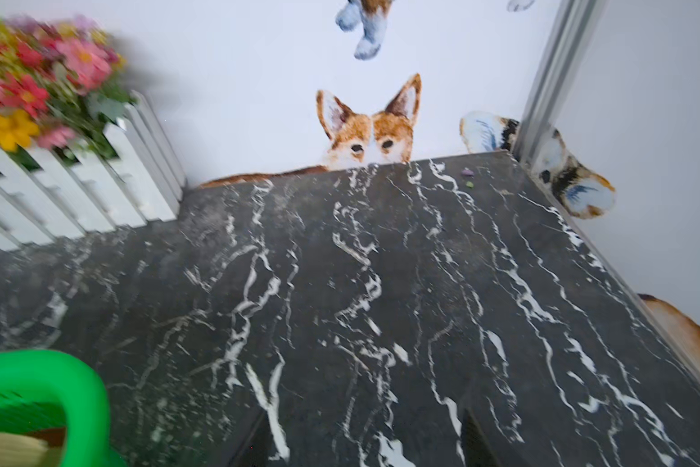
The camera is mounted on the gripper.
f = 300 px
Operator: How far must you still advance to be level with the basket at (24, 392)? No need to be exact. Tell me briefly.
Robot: Close to 61mm.
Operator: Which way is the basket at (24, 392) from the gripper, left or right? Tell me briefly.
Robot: Left.
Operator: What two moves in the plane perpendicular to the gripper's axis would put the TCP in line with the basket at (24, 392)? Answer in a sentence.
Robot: Go 206mm left and 64mm down.
